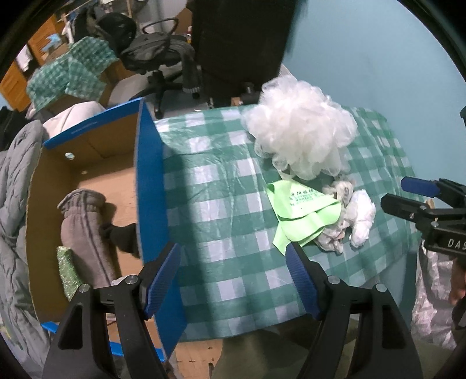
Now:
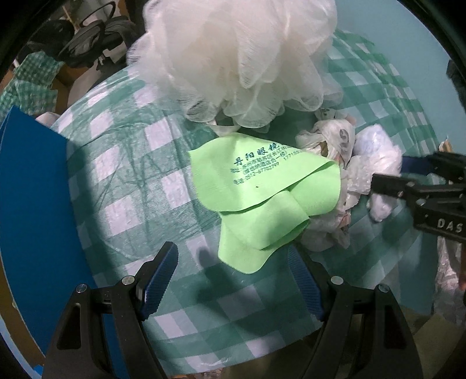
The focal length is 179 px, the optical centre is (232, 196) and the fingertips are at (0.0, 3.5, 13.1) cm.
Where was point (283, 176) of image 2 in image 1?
[314, 205]
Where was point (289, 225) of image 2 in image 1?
[314, 229]
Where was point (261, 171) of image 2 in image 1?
[304, 201]
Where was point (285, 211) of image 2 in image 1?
[313, 222]
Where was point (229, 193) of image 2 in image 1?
[288, 209]
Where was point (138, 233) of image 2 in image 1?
[225, 222]
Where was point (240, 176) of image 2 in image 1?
[293, 202]
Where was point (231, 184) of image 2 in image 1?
[289, 205]
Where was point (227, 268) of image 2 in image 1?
[277, 252]
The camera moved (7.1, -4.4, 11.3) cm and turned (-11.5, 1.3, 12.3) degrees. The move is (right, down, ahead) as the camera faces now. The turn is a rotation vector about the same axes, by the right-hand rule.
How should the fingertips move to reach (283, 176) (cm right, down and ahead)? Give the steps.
Match in image 1: (314, 205)
Lens distortion: too large to triangulate
Depth by eye ≈ 11.7 cm
Right of the camera ≈ 3.5 cm
Down from the camera ≈ -1.3 cm
Offset = (right, down, depth) - fingertips = (3.5, -1.3, 11.7) - (0.0, 3.5, 13.1) = (3.5, -4.8, -1.4) cm
Between the fingers? no
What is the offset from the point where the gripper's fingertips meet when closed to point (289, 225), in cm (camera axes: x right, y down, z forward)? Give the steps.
Match in image 1: (314, 229)
Lens distortion: small
Corrected for the turn = (314, 229) rotated by (11.5, -1.3, -12.3) degrees = (310, 175)
Parallax in y = 175 - 225 = -50 px
Pixels from centre = 175 - 196 = -21 px
Depth = (focal length * move down - pixels from centre * move ahead) / parallax = (179 * (-4.4) - (-21) * 11.3) / (-50) = (-787.6 - (-237.3)) / (-50) = -550.3 / (-50) = 11.0 cm
Right of the camera ≈ 3.7 cm
Down from the camera ≈ 1.8 cm
Offset = (right, down, depth) - fingertips = (3.7, 1.8, 11.0) - (0.0, 3.5, 13.1) = (3.7, -1.7, -2.1) cm
Between the fingers? no
